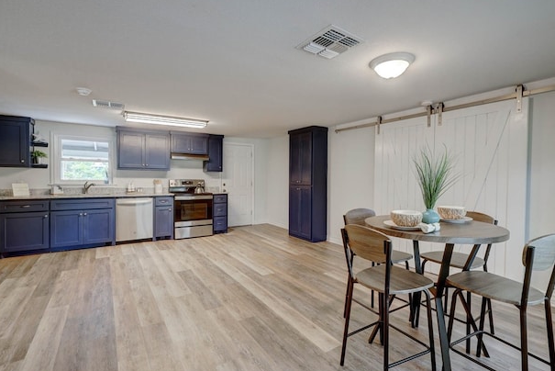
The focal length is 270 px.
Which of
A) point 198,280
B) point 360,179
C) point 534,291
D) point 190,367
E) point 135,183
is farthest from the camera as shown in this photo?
point 135,183

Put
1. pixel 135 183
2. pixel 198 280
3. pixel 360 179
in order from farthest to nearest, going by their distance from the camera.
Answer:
1. pixel 135 183
2. pixel 360 179
3. pixel 198 280

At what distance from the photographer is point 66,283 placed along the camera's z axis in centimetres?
329

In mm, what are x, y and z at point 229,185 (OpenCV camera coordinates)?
(-1201, 10, 6884)

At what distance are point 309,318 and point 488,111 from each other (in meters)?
2.99

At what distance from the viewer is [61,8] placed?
5.35ft

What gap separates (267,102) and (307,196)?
7.70 feet

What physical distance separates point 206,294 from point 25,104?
361 centimetres

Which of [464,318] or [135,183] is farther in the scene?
[135,183]

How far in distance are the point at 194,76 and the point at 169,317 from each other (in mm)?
2292

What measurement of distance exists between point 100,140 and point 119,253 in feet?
7.83

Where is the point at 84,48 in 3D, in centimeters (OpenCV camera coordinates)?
(-148, -106, 212)

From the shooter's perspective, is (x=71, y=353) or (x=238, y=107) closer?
(x=71, y=353)

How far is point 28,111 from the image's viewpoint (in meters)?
4.23

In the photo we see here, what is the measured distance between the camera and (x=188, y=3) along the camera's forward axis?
156cm

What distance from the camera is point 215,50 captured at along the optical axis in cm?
214

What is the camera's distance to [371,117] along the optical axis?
441cm

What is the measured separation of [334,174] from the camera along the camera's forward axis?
5318 mm

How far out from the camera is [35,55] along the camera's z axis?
88.8 inches

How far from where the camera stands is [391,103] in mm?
3556

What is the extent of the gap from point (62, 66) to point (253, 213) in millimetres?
5247

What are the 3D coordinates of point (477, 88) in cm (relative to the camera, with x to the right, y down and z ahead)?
(219, -106, 293)

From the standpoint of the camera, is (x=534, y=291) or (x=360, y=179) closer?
(x=534, y=291)
